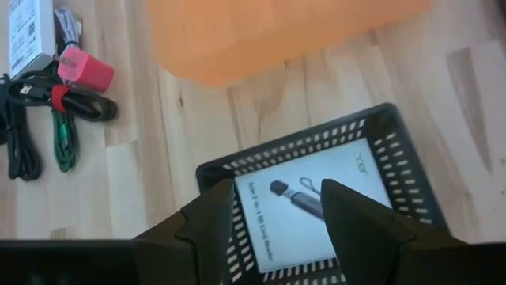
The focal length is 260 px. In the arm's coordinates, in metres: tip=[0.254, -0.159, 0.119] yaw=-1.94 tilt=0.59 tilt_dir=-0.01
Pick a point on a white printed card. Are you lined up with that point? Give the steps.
White printed card: at (307, 210)
Where the gripper would land: (297, 190)
Error right in the image ≈ 0.008 m
Error up in the image ≈ -0.016 m
Image right, in the arm's axes = (cos(yaw), sin(yaw)) = (cos(-1.94), sin(-1.94)) = (-0.361, -0.933)
Image up, in the arm's axes = (-sin(yaw), cos(yaw)) = (0.933, -0.361)
Move = error right × image right + error up × image up = 0.008 × (-0.361, -0.933) + (-0.016) × (0.933, -0.361) = (-0.018, -0.002) m
New position = tip + move = (0.254, -0.159) + (-0.018, -0.002) = (0.236, -0.161) m
Distance to move = √((-0.018)² + (-0.002)²) = 0.018 m
Lined up (within 0.02 m)? 0.018 < 0.02, so yes
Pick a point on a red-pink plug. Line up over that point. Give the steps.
Red-pink plug: at (85, 71)
Where the gripper would land: (297, 190)
Error right in the image ≈ -0.218 m
Error up in the image ≈ 0.124 m
Image right, in the arm's axes = (cos(yaw), sin(yaw)) = (cos(-1.94), sin(-1.94)) = (-0.361, -0.933)
Image up, in the arm's axes = (-sin(yaw), cos(yaw)) = (0.933, -0.361)
Move = error right × image right + error up × image up = -0.218 × (-0.361, -0.933) + 0.124 × (0.933, -0.361) = (0.194, 0.159) m
New position = tip + move = (0.254, -0.159) + (0.194, 0.159) = (0.448, 0.000) m
Distance to move = √(0.194² + 0.159²) = 0.251 m
Lined up to begin with (within 0.02 m)? 0.251 ≥ 0.02, so no
